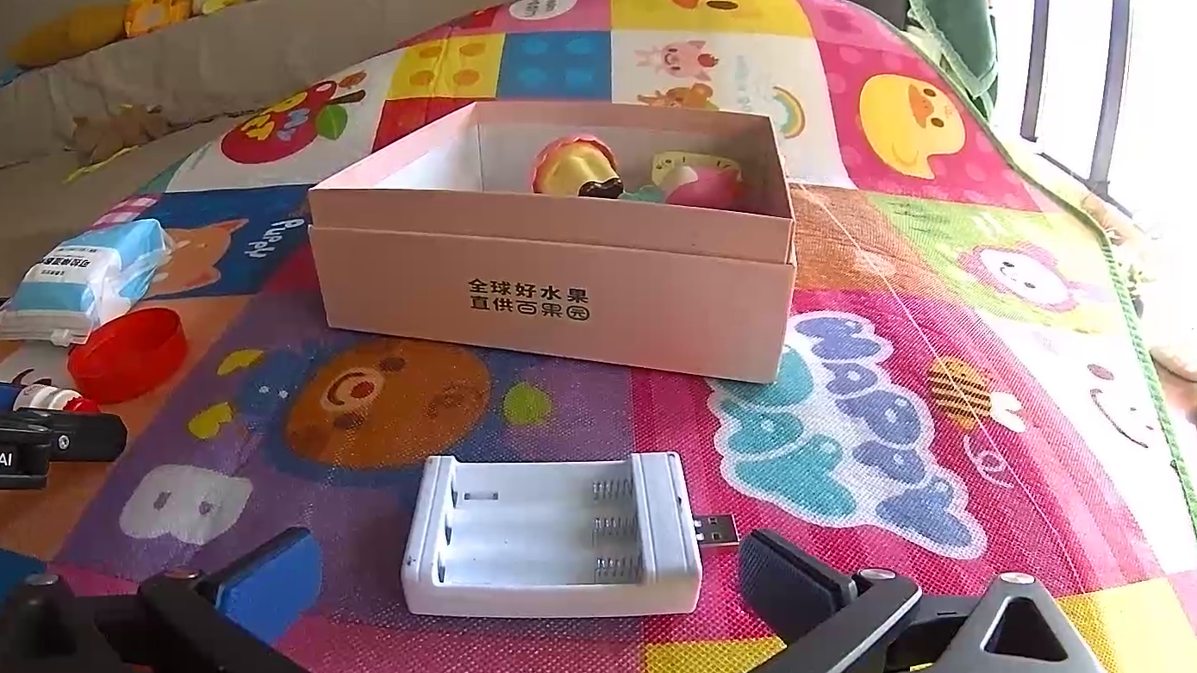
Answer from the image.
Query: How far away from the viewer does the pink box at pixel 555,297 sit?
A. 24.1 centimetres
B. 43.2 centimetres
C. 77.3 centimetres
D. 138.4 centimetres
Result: A.
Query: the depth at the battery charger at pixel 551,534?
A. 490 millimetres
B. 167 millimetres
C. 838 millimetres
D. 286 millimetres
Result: B.
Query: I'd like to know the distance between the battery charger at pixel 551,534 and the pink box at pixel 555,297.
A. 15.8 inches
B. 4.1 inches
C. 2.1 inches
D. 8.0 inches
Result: B.
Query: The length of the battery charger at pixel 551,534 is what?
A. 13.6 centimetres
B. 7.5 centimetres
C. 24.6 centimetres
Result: B.
